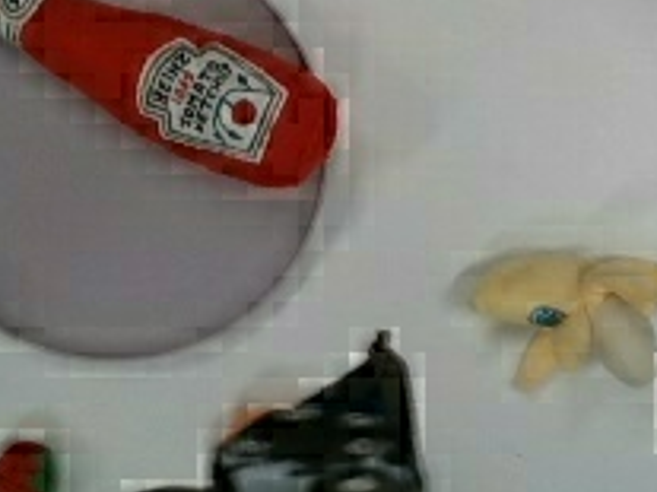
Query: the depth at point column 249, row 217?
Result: 588 mm
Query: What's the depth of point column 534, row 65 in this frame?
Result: 590 mm
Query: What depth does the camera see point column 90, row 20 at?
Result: 531 mm
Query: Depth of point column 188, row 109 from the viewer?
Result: 515 mm
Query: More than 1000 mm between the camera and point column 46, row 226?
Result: no
